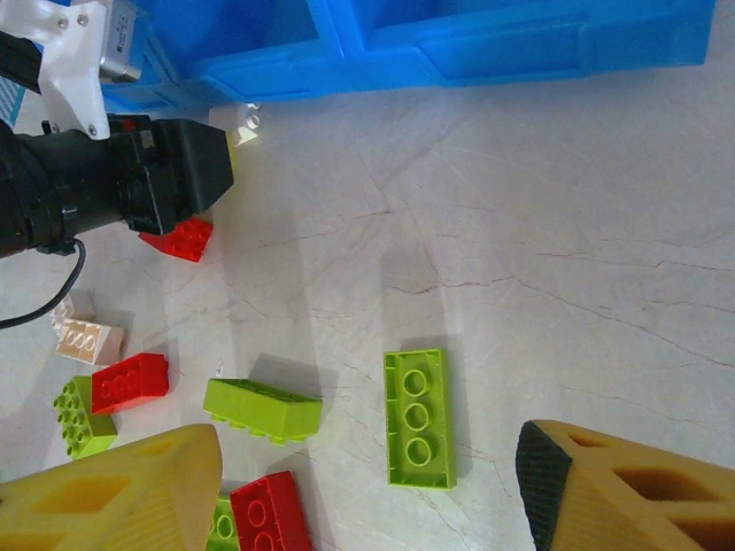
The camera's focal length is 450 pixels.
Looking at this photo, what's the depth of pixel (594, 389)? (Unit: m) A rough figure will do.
0.19 m

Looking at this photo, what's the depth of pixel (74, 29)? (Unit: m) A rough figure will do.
0.24 m

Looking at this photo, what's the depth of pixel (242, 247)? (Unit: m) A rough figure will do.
0.32 m

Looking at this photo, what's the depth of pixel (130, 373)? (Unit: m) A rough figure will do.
0.33 m

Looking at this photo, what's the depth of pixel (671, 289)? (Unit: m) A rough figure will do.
0.18 m

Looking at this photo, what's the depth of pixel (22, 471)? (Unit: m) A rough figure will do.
0.42 m

